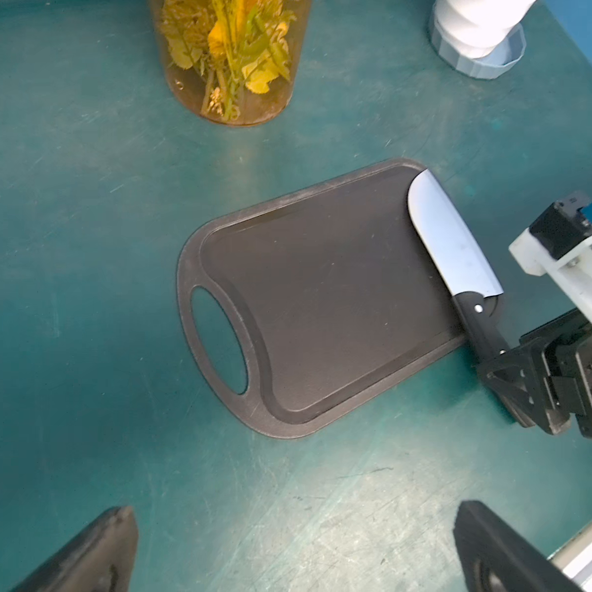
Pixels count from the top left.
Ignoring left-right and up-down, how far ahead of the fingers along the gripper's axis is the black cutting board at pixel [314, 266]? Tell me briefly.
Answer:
24.0 centimeters more.
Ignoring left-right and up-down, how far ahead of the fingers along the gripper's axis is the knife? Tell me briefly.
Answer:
26.0 centimeters more.
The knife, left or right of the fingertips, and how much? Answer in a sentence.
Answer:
It comes to 17.3 centimeters to the right.
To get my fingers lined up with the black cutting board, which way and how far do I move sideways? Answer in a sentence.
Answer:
My estimate is 1.6 centimeters to the right.
